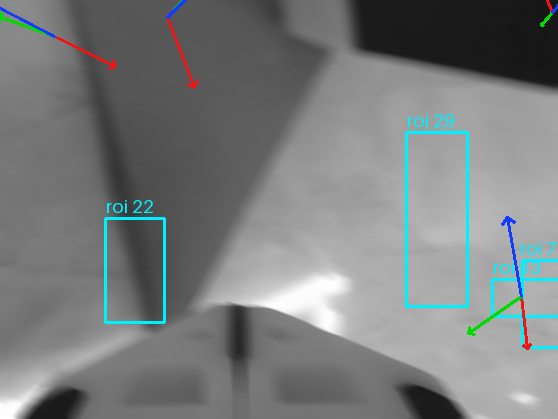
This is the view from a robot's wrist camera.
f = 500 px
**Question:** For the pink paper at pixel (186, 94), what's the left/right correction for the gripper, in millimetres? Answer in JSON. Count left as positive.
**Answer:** {"left_mm": 13}

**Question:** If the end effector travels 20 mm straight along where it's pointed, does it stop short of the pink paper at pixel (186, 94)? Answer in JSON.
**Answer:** {"value": true}

